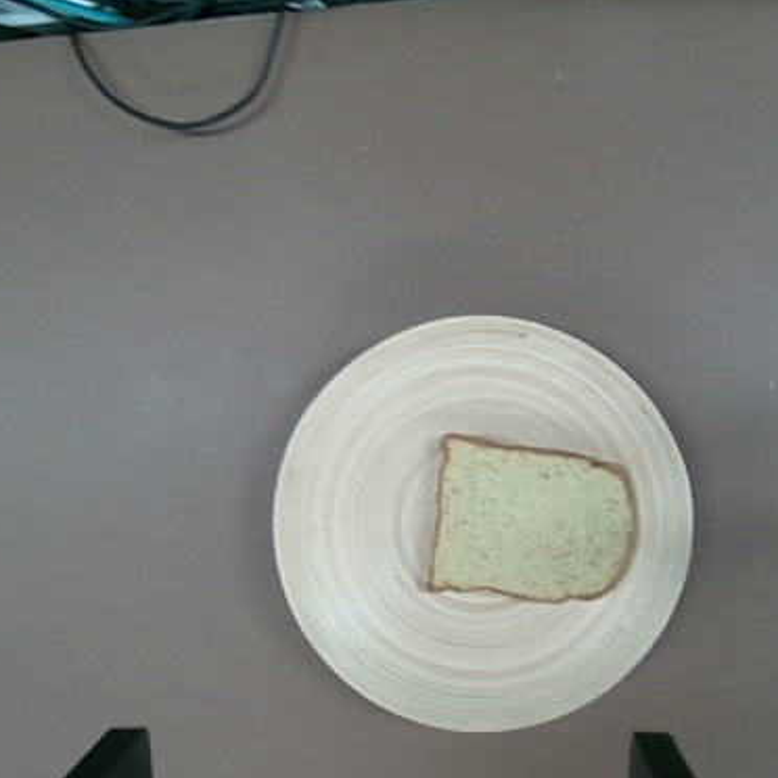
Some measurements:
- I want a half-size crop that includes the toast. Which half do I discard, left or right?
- Left
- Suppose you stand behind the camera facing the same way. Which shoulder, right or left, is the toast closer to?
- Right
